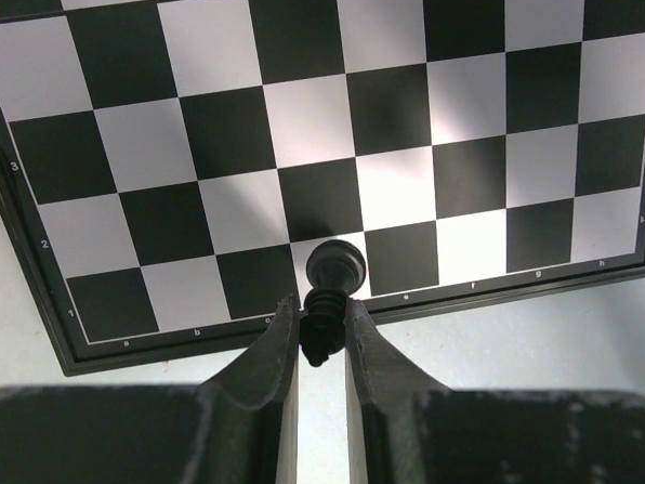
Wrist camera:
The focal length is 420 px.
Q1. Need depth of pixel column 150, row 336 from the camera. [metres] Leave out the unit.
A1. 0.209

Q2. Where along the depth axis is pixel column 475, row 182, counting from the camera (metres)? Leave out the unit.
A2. 0.199

Q3. Work out how far pixel column 96, row 403 is from the camera's viewpoint. [metres] Leave out the unit.
A3. 0.034

Q4. Which of the two, pixel column 110, row 91 or pixel column 282, row 277, is further from the camera?
A4. pixel column 282, row 277

